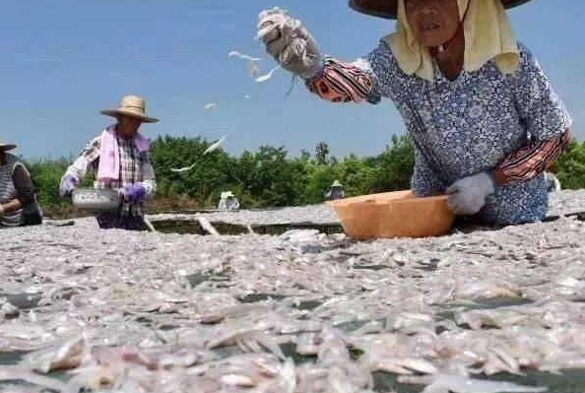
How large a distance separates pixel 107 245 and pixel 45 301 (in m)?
2.69

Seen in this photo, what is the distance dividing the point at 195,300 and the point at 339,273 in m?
0.86

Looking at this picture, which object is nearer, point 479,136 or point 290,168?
point 479,136

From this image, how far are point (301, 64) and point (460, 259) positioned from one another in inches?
51.2

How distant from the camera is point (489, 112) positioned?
4381 mm

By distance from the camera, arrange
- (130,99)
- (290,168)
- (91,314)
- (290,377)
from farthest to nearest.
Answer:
(290,168), (130,99), (91,314), (290,377)

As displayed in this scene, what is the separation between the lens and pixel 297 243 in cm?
473

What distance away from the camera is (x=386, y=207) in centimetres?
436

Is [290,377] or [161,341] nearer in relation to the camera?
[290,377]

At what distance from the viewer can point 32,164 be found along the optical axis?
25666 mm

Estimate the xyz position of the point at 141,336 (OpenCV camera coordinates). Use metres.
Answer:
(-0.39, 0.36, 1.84)

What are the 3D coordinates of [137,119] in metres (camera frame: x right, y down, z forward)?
(-1.60, -0.79, 7.35)

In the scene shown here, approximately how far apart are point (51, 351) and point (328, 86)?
2747mm

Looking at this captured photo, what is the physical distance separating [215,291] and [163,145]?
68.0 feet

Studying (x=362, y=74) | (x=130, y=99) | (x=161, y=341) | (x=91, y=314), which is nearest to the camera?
(x=161, y=341)

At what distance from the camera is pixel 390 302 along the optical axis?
2220mm

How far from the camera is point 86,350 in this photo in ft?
5.15

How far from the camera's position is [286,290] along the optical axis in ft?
8.99

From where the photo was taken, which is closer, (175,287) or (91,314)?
(91,314)

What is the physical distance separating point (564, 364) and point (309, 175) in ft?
77.1

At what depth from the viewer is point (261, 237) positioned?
6.03 metres

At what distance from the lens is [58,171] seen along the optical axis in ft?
79.0

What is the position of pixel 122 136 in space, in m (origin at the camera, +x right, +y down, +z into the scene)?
(-1.76, -0.62, 7.35)
